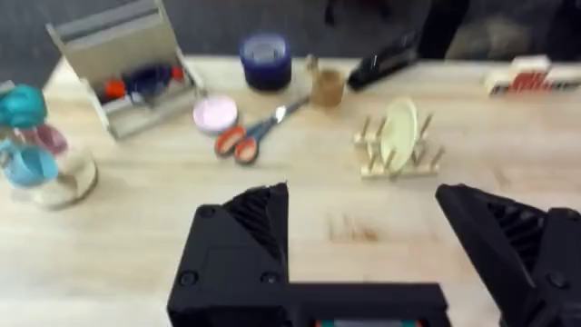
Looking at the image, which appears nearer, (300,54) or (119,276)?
(119,276)

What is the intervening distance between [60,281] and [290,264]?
0.315 m

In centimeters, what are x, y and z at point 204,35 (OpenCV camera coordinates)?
(-52.9, -83.2, 210.1)

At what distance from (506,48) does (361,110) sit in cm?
169.3

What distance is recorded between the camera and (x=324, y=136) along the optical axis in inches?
23.21

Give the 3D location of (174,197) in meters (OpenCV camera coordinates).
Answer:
(-0.179, 0.048, 0.522)

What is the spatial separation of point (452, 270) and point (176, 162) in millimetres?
456

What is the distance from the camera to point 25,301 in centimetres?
43.8

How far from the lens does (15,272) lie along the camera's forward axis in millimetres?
459

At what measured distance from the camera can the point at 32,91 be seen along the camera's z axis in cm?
41.3

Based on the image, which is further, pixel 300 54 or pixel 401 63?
pixel 300 54

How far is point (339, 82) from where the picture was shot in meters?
0.585

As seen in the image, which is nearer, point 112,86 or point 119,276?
point 119,276

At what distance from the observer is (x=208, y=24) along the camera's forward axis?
209.8cm

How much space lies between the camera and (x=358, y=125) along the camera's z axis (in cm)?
60.5

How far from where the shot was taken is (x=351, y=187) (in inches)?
20.98

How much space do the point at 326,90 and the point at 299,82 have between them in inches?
3.91

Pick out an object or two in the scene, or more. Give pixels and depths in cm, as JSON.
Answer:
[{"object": "cream disc", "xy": [398, 134], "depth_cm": 50.6}]
